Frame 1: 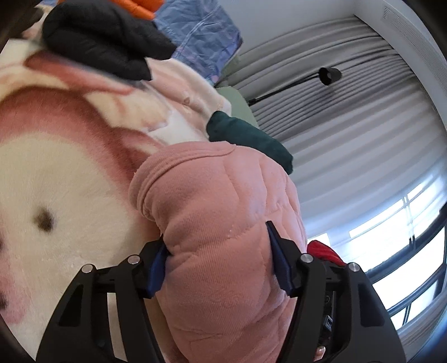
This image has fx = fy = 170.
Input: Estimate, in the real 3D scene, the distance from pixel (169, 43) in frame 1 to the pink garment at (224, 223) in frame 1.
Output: 30.4 cm.
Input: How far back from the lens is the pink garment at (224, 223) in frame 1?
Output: 8.6 cm.
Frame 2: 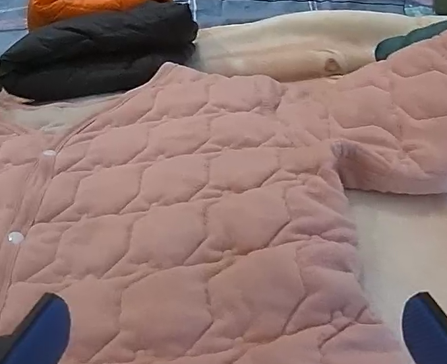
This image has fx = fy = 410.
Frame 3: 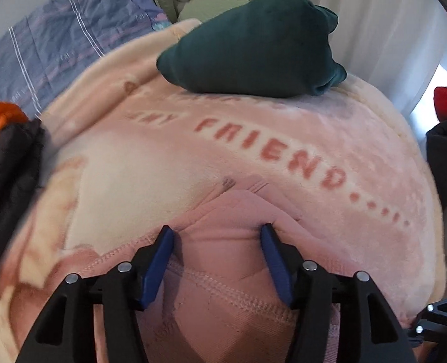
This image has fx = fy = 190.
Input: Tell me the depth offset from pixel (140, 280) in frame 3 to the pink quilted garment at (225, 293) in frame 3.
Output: 2.3 cm.
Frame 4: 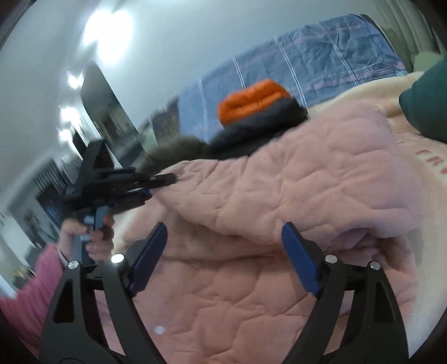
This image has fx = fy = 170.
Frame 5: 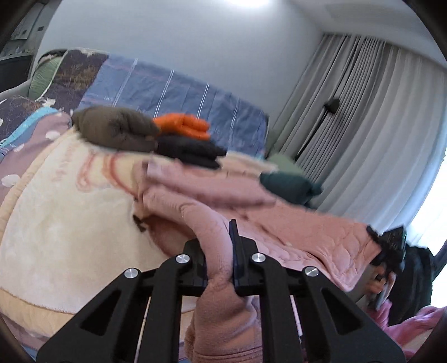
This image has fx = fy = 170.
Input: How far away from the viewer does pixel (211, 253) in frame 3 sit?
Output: 10.7 cm.
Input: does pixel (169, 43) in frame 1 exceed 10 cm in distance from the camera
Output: Yes.
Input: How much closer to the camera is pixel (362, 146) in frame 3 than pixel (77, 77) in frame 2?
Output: 27.0 cm.
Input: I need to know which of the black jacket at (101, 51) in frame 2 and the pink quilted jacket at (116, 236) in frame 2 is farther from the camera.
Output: The black jacket.
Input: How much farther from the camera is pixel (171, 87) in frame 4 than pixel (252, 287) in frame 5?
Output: 126.3 cm.
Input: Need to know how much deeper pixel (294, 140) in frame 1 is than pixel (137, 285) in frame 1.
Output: 105.6 cm.
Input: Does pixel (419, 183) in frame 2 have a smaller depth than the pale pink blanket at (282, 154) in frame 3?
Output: No.
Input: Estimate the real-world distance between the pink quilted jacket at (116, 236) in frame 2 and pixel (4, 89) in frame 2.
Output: 30.4 cm.
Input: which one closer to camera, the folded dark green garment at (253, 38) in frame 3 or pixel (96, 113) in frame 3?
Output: The folded dark green garment at (253, 38) in frame 3.
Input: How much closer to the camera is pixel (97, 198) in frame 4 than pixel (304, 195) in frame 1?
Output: 89.0 cm.
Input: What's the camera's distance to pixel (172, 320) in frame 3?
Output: 8.3 cm.
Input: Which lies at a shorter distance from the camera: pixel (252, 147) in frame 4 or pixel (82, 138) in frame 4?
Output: Pixel (252, 147) in frame 4.
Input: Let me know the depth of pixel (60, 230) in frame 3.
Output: 13.2 cm.
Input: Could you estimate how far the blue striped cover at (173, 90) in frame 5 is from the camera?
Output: 111.8 cm.
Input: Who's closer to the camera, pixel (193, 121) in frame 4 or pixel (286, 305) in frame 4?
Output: Pixel (286, 305) in frame 4.
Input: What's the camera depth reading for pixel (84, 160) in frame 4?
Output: 20.0 cm.
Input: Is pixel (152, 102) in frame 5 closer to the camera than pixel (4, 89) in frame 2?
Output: No.
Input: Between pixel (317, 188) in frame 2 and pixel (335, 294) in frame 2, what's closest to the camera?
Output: Pixel (335, 294) in frame 2.
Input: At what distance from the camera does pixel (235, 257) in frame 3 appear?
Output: 10.5 cm.
